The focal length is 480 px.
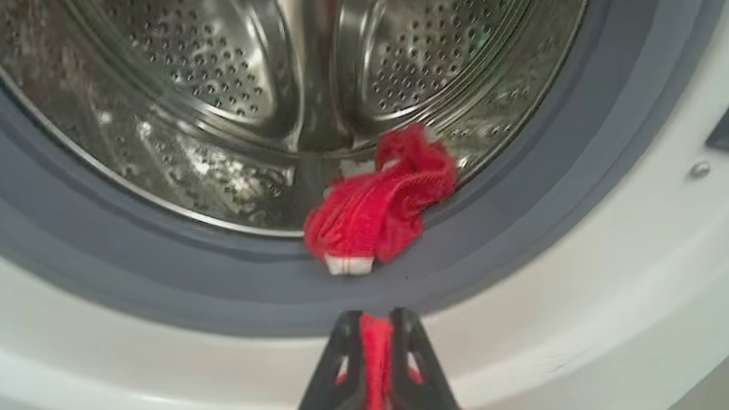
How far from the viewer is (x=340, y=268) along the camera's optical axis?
27.2 cm

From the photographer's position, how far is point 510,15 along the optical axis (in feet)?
1.740

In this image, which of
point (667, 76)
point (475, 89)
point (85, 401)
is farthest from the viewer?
point (475, 89)

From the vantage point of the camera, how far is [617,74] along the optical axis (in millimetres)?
210

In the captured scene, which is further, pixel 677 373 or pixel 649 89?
pixel 677 373

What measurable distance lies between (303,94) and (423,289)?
1.226 ft

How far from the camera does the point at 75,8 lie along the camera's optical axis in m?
0.506

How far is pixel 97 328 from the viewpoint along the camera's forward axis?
255 millimetres

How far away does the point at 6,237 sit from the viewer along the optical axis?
0.219 metres

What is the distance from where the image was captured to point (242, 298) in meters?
0.260

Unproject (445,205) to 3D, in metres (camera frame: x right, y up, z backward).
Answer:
(0.049, -0.001, -0.289)

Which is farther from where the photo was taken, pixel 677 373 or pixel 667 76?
pixel 677 373

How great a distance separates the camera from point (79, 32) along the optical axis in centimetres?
49.6

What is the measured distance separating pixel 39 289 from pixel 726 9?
33.0 cm

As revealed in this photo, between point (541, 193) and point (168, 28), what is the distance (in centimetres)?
45.2

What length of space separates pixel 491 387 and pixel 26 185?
11.21 inches

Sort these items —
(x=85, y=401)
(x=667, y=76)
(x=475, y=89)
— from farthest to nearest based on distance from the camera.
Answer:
1. (x=475, y=89)
2. (x=85, y=401)
3. (x=667, y=76)

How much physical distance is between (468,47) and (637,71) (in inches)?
14.76

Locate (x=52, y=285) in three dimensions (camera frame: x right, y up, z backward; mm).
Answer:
(-157, -41, -236)

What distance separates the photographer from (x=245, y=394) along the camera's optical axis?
299 millimetres

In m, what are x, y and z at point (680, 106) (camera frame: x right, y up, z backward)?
(0.137, 0.043, -0.207)

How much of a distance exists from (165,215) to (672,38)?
0.275 meters
